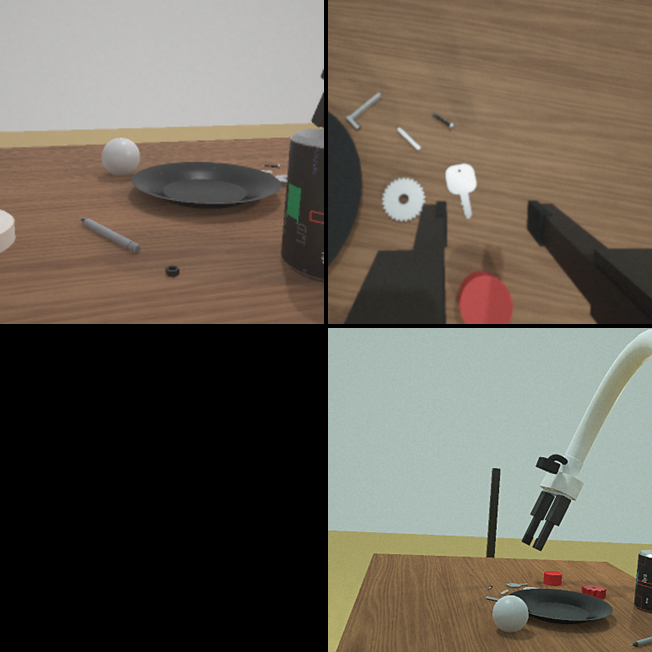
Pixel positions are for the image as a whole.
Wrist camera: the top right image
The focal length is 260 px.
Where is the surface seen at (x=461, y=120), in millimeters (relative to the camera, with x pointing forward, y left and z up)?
(266, 32, 43)

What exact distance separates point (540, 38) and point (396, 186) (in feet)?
0.768

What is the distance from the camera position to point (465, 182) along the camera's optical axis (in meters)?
0.248

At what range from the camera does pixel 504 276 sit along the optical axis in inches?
9.40

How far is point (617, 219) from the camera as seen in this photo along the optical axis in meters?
0.272

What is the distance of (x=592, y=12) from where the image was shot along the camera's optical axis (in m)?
0.334

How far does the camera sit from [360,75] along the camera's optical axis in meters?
0.257

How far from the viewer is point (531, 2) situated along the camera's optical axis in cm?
32.2

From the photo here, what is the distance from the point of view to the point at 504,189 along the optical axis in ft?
0.845

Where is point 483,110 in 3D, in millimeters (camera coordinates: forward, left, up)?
(274, 10, 55)

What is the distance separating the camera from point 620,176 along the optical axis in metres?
0.284
